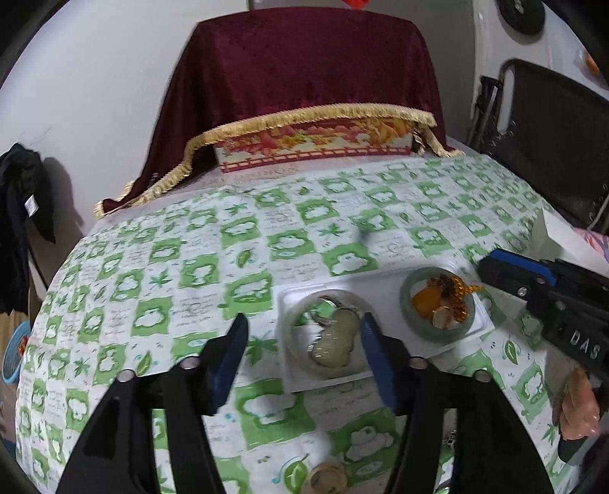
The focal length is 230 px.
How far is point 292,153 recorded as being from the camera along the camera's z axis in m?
0.410

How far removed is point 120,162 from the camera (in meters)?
0.513

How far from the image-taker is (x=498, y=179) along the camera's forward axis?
35.9 cm

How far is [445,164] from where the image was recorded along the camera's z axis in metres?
0.381

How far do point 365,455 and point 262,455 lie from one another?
0.061 m

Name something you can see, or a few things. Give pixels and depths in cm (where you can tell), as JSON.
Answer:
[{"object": "white box", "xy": [563, 236]}, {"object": "white tray", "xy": [385, 276], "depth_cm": 19.3}, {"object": "black chair", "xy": [552, 133]}, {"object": "green-and-white tablecloth", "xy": [152, 266], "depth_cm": 22.2}, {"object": "green bangle", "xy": [409, 315]}, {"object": "pale green jade pendant", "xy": [335, 342], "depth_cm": 15.1}]

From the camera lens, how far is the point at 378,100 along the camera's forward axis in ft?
1.142

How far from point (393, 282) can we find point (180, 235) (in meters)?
0.246

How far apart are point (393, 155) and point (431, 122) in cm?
11.5

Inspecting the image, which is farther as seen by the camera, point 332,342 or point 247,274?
point 247,274

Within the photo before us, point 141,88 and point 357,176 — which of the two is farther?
point 141,88

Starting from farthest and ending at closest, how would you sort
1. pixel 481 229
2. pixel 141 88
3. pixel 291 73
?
pixel 141 88
pixel 291 73
pixel 481 229

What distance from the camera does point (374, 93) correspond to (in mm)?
339

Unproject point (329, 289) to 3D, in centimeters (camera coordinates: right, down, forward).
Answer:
(1.9, 2.4, 18.1)

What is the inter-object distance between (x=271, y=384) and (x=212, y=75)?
43.0 centimetres

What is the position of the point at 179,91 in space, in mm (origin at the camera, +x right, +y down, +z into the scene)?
(-211, -279, 274)

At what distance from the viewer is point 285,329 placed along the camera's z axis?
0.162 m

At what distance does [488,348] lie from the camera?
13.7cm
